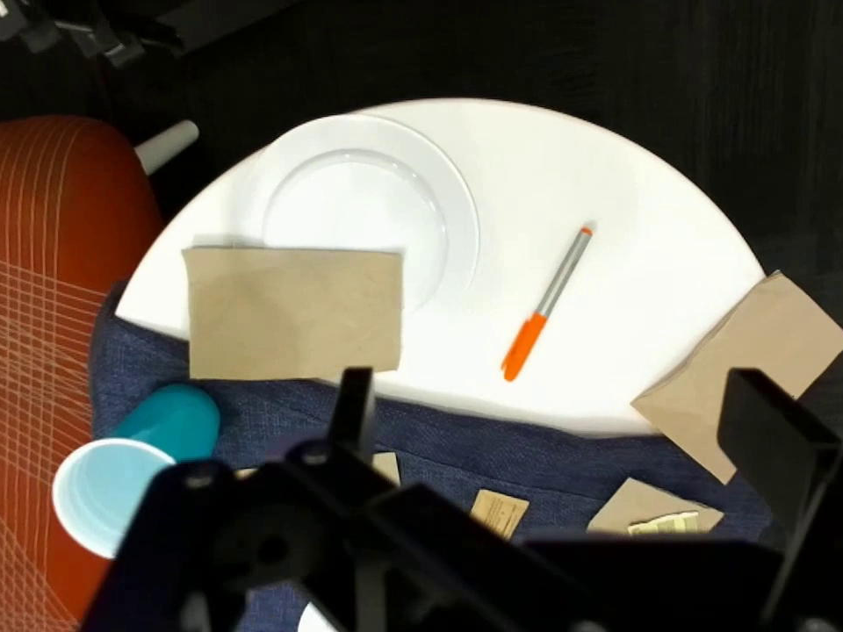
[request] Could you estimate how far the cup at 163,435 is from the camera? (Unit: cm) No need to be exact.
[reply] 45 cm
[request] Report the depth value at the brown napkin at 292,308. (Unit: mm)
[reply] 497 mm
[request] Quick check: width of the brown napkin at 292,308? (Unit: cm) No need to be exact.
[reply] 10 cm
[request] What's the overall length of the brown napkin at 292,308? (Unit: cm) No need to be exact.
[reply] 16 cm
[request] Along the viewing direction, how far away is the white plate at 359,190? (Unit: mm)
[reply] 472 mm
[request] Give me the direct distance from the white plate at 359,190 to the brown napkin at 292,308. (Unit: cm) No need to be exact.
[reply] 10 cm
